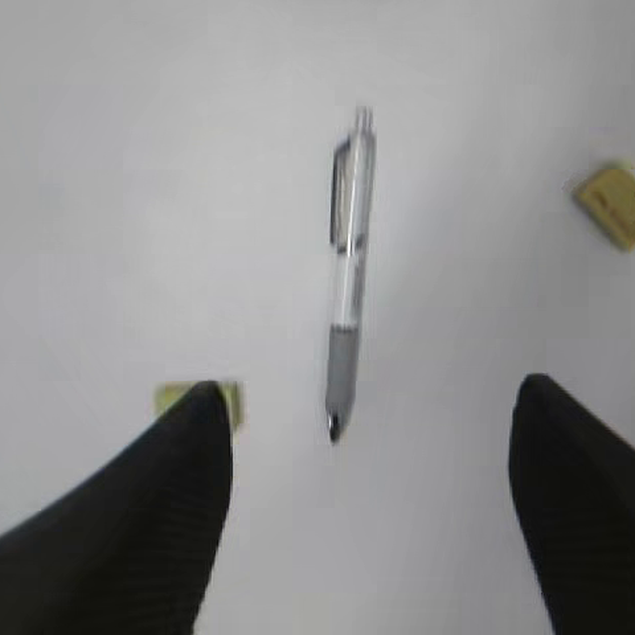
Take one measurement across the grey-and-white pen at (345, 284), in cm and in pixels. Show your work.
True span ~ 14.1 cm
Edges: (336, 441), (357, 108)
Span in pixels = sqrt((357 - 336)**2 + (441 - 108)**2) = 334 px
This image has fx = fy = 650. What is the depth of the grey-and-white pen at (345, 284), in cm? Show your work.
Depth = focal length * true span / span in pixels = 650 * 14.1 / 334 = 27.4 cm
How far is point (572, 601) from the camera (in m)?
0.093
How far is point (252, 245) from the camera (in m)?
0.270
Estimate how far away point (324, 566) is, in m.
0.303
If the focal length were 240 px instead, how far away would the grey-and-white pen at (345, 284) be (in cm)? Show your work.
Depth = focal length * true span / span in pixels = 240 * 14.1 / 334 = 10.1 cm
